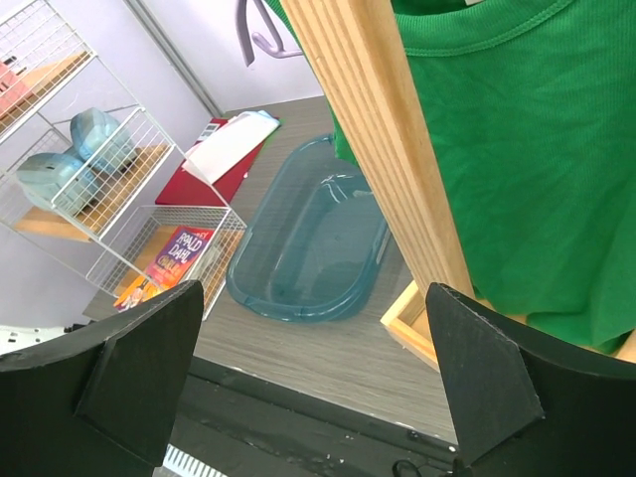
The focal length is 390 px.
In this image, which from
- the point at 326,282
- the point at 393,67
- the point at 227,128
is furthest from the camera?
the point at 227,128

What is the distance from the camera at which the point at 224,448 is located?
21.03 inches

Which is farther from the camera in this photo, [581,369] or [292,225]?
[292,225]

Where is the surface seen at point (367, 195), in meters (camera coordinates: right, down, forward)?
(0.088, -0.079, 0.718)

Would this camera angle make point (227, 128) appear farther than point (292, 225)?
Yes

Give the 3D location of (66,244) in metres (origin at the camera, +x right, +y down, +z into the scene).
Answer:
(-0.540, 0.014, 0.821)

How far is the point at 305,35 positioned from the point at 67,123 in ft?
2.630

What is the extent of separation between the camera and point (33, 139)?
0.721 meters

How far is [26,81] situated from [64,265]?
50.1 centimetres

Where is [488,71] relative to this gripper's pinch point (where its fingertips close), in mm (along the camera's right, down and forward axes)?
(100, -114, 72)

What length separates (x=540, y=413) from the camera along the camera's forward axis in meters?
0.071

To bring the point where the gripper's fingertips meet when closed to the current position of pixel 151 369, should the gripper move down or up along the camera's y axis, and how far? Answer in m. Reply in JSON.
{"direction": "down", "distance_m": 0.018}

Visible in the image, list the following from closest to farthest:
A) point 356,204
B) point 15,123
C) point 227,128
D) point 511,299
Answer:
point 511,299
point 15,123
point 356,204
point 227,128

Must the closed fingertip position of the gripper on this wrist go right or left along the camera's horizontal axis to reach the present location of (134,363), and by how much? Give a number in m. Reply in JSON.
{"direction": "left", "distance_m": 0.043}

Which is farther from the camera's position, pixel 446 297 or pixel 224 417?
pixel 224 417

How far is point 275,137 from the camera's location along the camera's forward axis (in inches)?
38.46

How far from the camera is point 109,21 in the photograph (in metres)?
0.911

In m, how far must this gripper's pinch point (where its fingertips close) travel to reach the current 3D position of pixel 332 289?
0.480

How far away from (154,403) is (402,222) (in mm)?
176

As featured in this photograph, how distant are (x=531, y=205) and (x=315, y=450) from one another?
1.270 ft

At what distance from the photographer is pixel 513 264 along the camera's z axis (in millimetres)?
353

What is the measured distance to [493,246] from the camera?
0.345 metres

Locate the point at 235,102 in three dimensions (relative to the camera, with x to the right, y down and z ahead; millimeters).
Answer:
(-250, -400, 1146)

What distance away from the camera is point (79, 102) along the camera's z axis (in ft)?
2.815

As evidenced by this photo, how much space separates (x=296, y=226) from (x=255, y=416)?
340mm

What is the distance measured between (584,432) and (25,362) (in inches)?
3.68

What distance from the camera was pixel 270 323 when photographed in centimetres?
63.6
